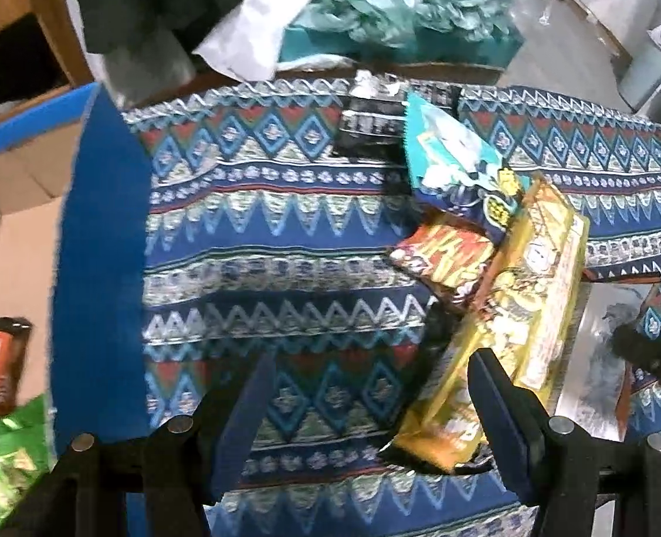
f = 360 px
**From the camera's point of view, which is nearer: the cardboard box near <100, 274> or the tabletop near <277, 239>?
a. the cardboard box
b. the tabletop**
a

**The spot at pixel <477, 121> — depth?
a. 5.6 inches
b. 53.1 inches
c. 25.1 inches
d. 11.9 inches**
d

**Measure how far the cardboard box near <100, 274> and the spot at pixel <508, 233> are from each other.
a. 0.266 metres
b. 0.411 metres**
a

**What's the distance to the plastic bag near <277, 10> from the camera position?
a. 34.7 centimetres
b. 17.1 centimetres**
a

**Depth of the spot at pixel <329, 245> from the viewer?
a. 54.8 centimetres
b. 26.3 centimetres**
b

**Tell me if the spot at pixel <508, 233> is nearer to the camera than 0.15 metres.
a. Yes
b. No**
b

